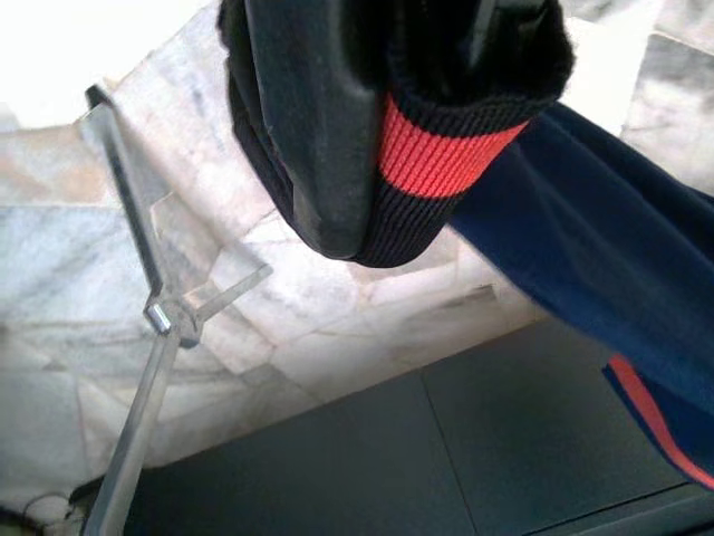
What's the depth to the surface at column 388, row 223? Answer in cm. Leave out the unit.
7.0
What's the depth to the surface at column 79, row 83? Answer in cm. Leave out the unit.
65.2
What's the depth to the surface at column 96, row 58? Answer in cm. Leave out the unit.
63.6
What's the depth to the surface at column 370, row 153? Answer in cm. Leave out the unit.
6.0
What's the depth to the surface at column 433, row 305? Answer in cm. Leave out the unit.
106.3
